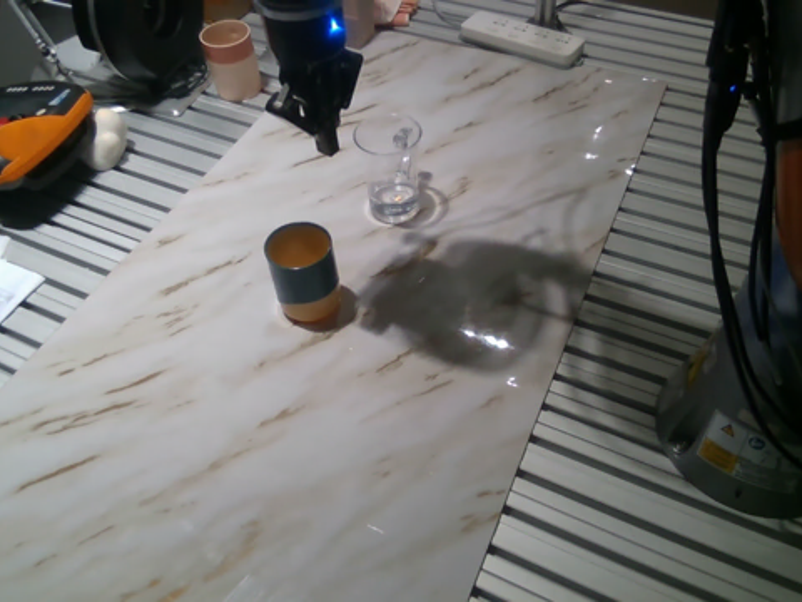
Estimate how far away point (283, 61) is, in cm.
72.8
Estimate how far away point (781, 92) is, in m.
0.496
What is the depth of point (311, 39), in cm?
70.6
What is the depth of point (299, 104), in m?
0.790
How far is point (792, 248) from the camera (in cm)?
51.8
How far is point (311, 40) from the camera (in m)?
0.707
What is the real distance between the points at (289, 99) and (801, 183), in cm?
46.9
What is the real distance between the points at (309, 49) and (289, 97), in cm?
5.7
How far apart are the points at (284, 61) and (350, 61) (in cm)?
9.5
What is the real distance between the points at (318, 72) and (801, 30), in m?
0.443
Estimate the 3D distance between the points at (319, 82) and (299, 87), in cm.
2.1
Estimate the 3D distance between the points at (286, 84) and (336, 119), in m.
0.082
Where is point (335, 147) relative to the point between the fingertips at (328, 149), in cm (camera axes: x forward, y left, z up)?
-0.3, -0.8, 0.1
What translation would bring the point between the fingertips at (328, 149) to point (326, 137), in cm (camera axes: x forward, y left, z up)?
-2.8, -0.2, 0.7
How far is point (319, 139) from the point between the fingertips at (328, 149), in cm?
3.2
